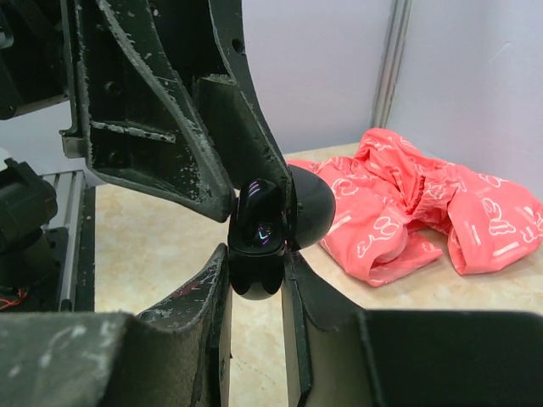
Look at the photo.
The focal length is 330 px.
Guess how far the spot at pixel [64, 108] is from the lens.
A. 895 mm
B. 613 mm
C. 1308 mm

B

Guess how far the spot at pixel [449, 176] is from the lens.
A. 112 mm
B. 227 mm
C. 463 mm

C

Guess how far the spot at pixel [198, 123] is from the lens.
A. 118 mm
B. 205 mm

A

Guess how far the spot at pixel [29, 308] is from the lens.
A. 781 mm
B. 545 mm
C. 380 mm

C

Guess how far the spot at pixel [337, 147] is from the lens.
A. 318 mm
B. 507 mm
C. 808 mm
D. 1287 mm

C

Guess how far the spot at pixel [266, 177] is from the lens.
A. 87 mm
B. 134 mm

B

The spot at pixel [297, 134] — depth?
A. 588 mm
B. 835 mm

B

Estimate the distance that separates the spot at pixel [266, 177] and the spot at pixel [29, 308].
A. 44 mm
B. 91 mm
C. 189 mm
D. 393 mm

D

